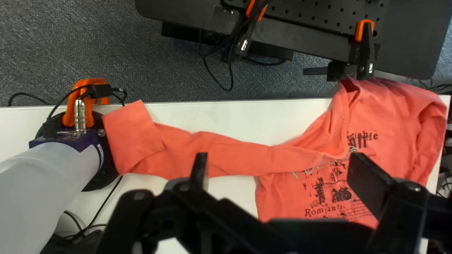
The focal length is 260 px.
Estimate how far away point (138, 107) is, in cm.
49.0
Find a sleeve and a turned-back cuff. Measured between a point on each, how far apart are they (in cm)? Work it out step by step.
Sleeve: pixel (226, 153), depth ≈ 53.3 cm
Turned-back cuff: pixel (134, 136), depth ≈ 49.3 cm
Difference in the image plane ≈ 17.9 cm
Depth difference = 53.3 − 49.3 = 4.0 cm
Distance = √(difference in the image plane² + depth difference²) = √(17.9² + 4.0²) = 18.3 cm
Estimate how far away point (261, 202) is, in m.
0.586
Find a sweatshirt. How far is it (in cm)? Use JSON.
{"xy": [303, 162], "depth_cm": 56.3}
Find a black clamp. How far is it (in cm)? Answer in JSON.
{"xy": [367, 49], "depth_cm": 47.8}
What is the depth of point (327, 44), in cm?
49.3
